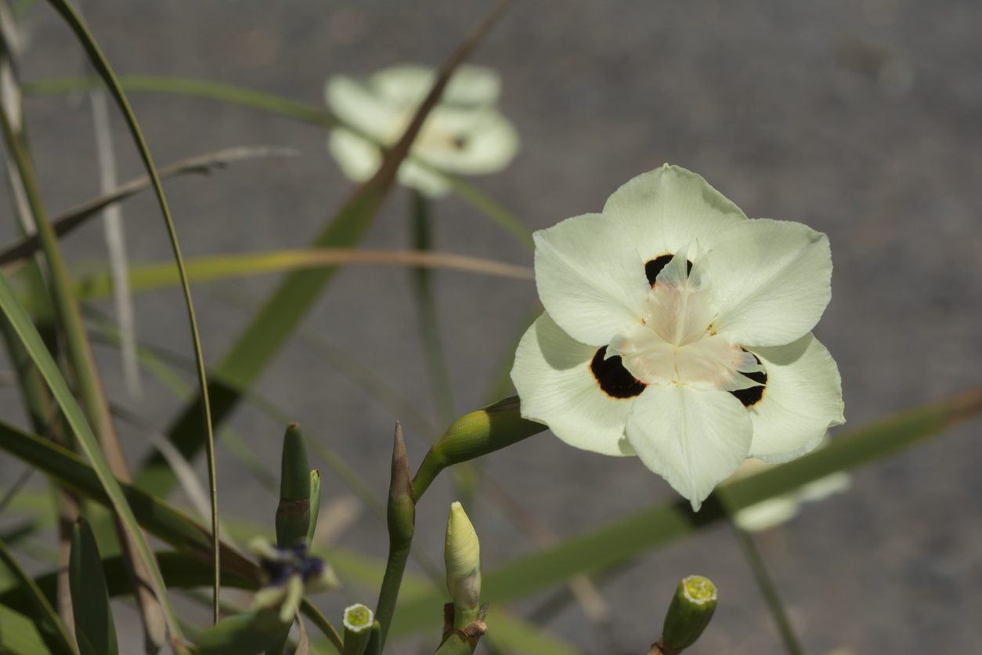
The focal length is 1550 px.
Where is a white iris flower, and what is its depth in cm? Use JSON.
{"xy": [680, 333], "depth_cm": 24.3}
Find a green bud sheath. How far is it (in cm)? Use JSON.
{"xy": [475, 439], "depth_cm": 22.7}
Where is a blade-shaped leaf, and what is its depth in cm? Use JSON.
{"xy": [293, 264], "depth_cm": 34.1}
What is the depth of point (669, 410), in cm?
23.2
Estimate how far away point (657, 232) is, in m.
0.244
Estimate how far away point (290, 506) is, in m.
0.221
